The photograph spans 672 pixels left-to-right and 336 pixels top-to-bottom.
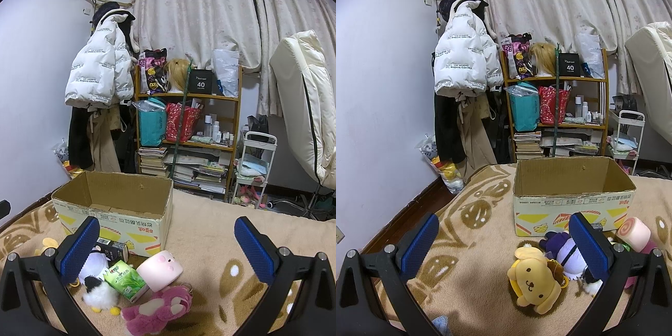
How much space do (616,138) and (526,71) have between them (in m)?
0.712

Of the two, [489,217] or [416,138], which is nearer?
[489,217]

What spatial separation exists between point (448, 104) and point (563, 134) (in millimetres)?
814

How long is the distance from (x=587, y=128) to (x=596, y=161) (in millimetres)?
782

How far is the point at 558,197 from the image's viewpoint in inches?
9.72

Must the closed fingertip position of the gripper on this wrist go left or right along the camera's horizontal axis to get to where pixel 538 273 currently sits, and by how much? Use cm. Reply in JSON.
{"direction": "right", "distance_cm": 4.9}

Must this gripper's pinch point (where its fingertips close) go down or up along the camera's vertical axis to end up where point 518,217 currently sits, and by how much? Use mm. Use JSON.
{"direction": "down", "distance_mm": 56}

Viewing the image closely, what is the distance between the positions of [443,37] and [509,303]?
1.083m

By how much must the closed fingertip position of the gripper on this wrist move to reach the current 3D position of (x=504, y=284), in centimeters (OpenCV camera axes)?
(0.1, 17.0, 9.6)

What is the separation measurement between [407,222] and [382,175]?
0.395m

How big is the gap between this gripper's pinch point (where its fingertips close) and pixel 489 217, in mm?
274

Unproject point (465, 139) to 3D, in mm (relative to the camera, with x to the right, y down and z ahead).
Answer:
(-266, -201, 1080)

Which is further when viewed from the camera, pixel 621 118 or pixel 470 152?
pixel 470 152

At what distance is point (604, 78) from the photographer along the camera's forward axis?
0.744m

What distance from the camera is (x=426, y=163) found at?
114.5cm

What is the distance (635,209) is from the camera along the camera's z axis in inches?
12.13

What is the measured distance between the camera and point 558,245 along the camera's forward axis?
246 mm

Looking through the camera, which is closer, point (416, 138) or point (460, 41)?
point (460, 41)

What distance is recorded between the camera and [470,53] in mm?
660

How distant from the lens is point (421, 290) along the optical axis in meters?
0.210

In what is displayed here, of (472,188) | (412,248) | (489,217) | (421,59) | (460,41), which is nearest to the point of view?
(412,248)

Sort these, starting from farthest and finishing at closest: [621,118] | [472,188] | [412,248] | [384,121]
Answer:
[384,121]
[621,118]
[472,188]
[412,248]

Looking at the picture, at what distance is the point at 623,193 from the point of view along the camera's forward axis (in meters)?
0.225

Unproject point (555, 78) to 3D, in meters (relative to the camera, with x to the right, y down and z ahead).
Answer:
(0.324, -0.564, 0.853)

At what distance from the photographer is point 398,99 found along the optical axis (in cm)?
83.0

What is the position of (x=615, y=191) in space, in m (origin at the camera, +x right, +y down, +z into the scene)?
(0.266, 0.055, 0.309)

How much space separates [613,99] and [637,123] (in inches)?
11.16
